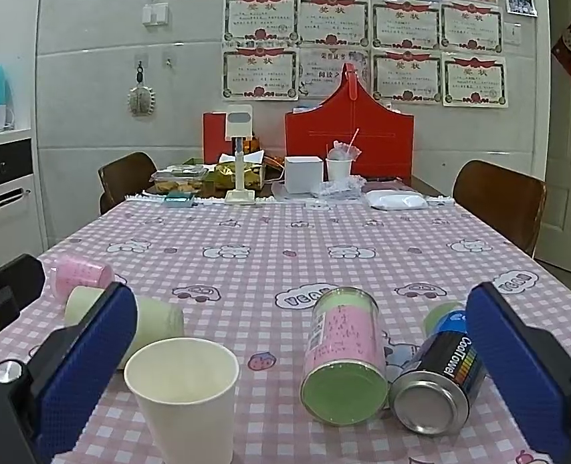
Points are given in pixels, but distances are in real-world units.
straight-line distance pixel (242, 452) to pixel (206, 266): 0.37 metres
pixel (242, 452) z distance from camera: 0.28 metres
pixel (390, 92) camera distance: 1.39 metres
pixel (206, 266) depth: 0.62 metres
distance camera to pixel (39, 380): 0.07 metres
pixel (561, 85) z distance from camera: 1.92 metres
